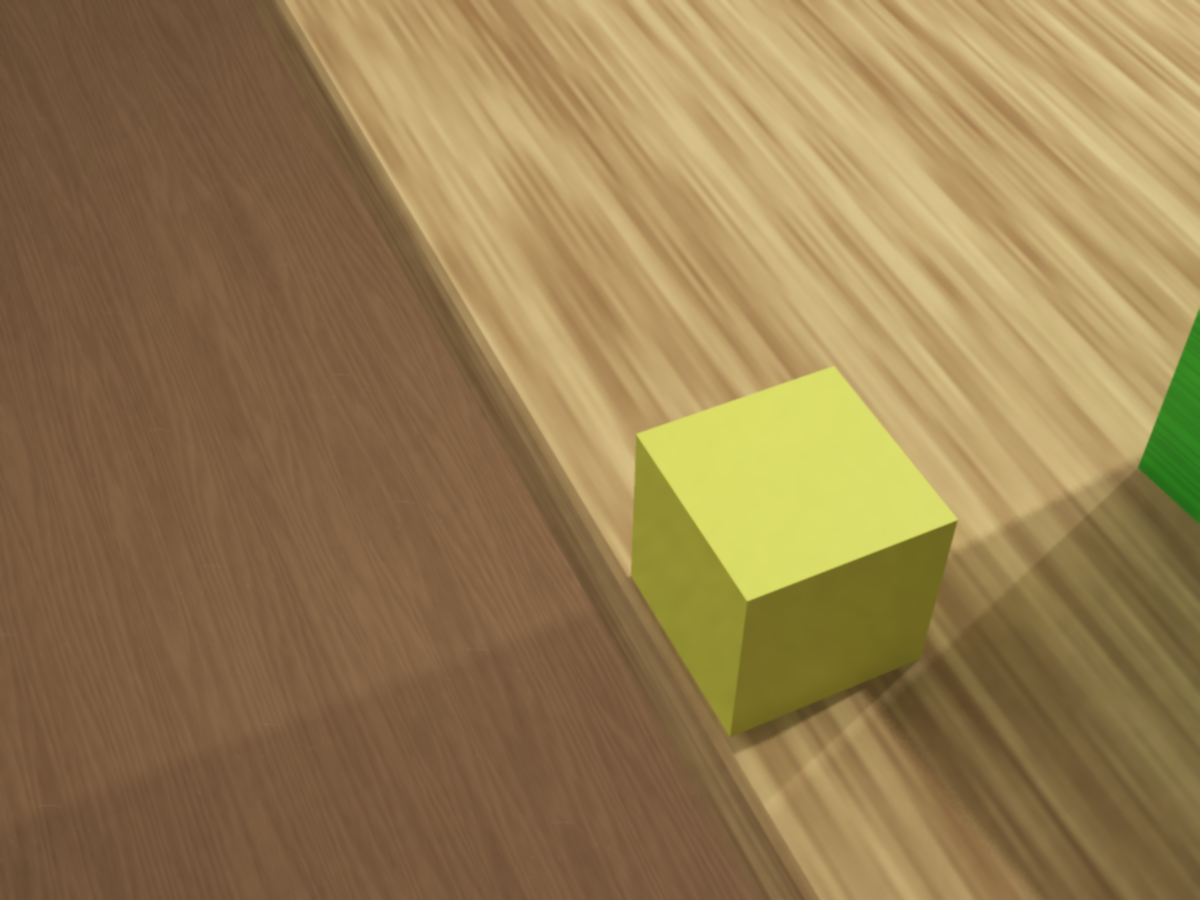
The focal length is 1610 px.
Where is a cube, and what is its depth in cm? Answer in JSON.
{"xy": [786, 547], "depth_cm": 31.5}
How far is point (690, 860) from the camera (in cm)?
128.8
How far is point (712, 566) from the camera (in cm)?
31.8
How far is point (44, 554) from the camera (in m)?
1.491
